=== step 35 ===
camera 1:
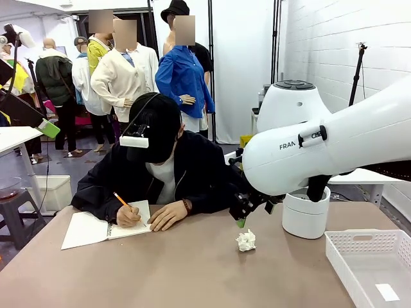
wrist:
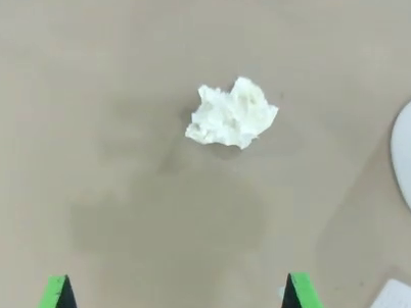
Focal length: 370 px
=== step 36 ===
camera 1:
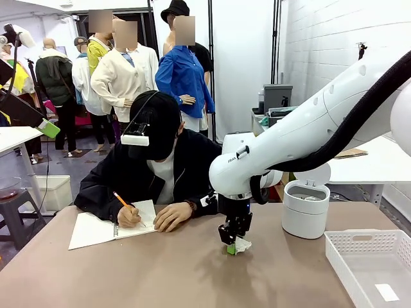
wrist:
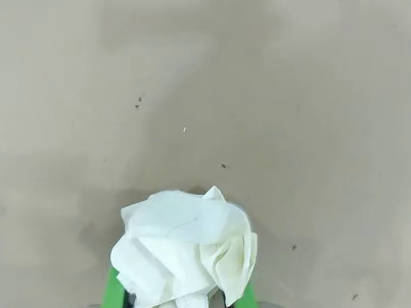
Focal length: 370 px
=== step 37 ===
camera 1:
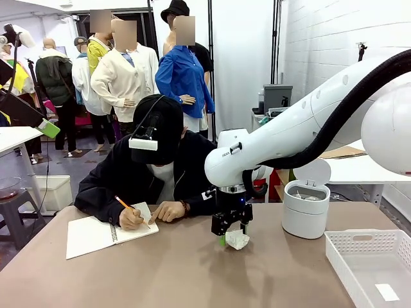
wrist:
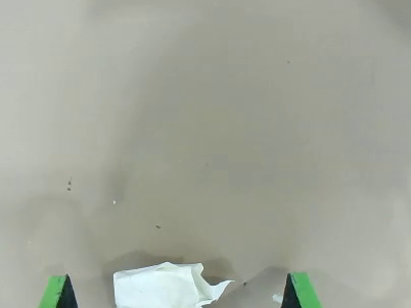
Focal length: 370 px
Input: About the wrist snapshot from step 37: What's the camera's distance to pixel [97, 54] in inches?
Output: 4.4 inches
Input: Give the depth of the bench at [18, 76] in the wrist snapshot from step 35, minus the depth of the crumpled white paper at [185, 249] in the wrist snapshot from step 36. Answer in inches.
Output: 6.7 inches
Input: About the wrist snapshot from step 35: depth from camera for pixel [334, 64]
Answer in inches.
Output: 12.3 inches
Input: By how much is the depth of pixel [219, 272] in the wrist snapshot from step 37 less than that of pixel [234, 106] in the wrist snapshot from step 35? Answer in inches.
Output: 5.5 inches
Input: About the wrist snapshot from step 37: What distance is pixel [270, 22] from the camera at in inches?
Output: 4.2 inches
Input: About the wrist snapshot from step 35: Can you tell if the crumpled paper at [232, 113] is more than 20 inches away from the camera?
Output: no
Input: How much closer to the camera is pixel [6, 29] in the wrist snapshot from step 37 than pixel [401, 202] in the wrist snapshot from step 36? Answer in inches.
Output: 0.9 inches
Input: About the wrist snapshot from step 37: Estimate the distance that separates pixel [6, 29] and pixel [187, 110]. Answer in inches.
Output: 2.7 inches
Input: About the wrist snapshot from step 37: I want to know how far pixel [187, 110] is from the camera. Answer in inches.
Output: 4.7 inches
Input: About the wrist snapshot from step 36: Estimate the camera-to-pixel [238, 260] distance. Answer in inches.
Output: 4.6 inches
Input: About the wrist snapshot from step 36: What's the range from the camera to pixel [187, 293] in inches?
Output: 4.6 inches
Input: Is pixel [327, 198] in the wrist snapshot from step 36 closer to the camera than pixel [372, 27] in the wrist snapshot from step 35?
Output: yes
